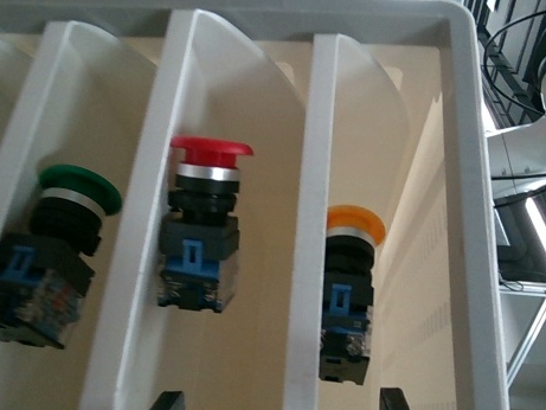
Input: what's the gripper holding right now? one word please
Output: nothing
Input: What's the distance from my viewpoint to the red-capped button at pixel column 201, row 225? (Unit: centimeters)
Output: About 20.5 centimetres.
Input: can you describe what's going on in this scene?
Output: a pale tray split up by dividers holds push buttons with coloured mushroom-shaped caps and dark bodies with blue parts, one in each of three compartments. two dark tips, probably the gripper's, poke in at the bottom edge. past the tray on the right there are cables, a bright light and some metal framing.
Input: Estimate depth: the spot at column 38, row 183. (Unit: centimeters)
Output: About 22.2 centimetres.
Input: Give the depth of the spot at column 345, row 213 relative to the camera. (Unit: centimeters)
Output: About 22.3 centimetres.
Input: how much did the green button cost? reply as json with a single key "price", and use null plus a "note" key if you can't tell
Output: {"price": null, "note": "can't tell the price from the photo"}
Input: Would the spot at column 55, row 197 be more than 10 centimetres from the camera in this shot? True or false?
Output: True.
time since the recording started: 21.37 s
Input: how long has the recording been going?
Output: it's been going for 21.37 s.
